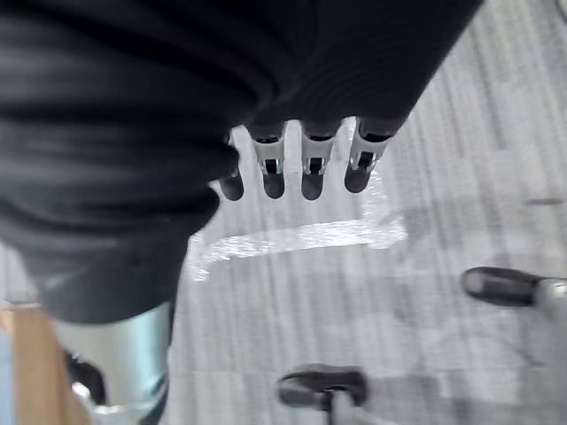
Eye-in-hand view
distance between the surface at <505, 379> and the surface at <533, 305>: 0.155 metres.
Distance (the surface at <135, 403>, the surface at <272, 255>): 0.610 metres.
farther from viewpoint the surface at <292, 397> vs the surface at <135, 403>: The surface at <292, 397>.
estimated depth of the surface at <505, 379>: 0.539 metres.
